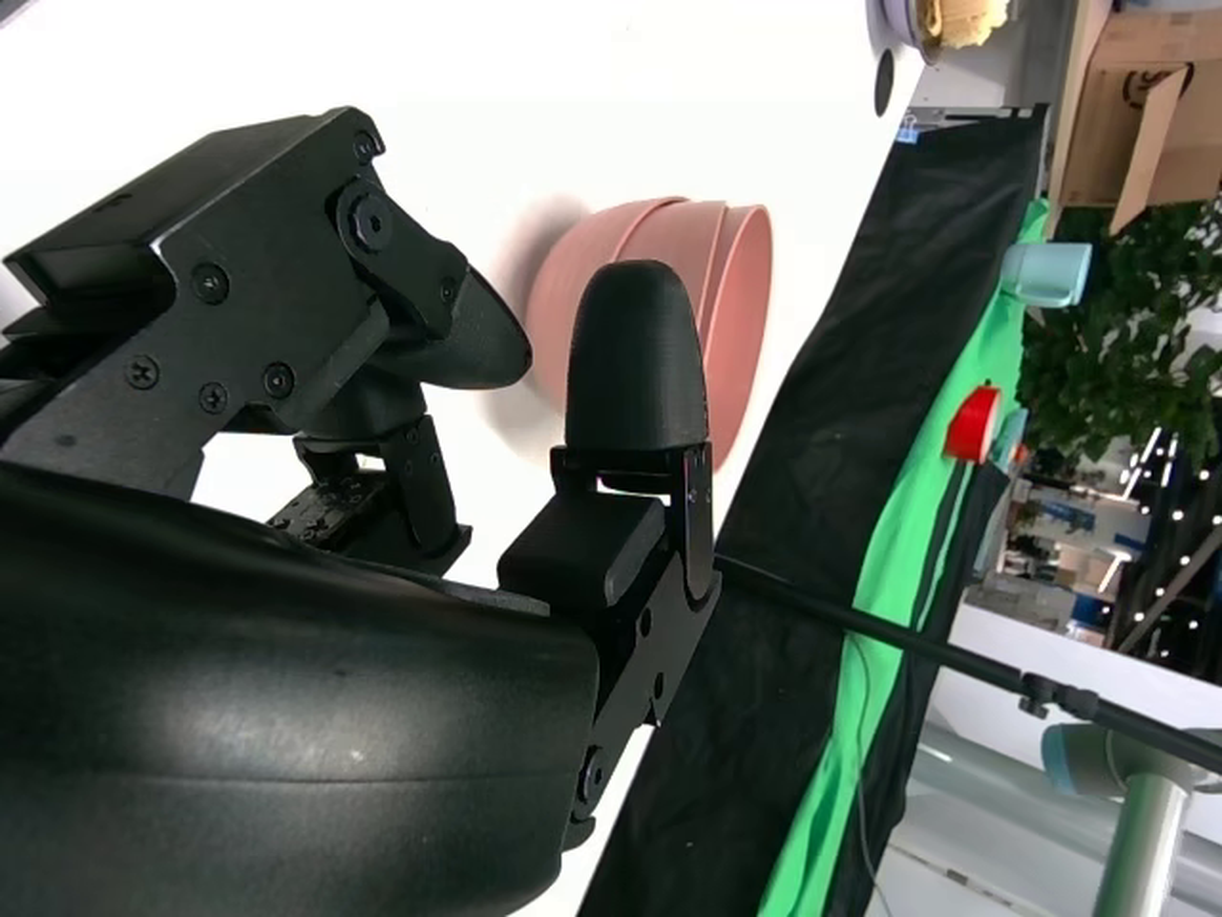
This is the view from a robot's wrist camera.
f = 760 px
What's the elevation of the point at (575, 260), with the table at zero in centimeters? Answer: Its height is 2.8 cm.
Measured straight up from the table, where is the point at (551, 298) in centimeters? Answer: Its height is 2.1 cm.
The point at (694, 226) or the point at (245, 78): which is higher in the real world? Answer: It's the point at (694, 226).
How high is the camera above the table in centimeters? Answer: The camera is at 22.3 cm.
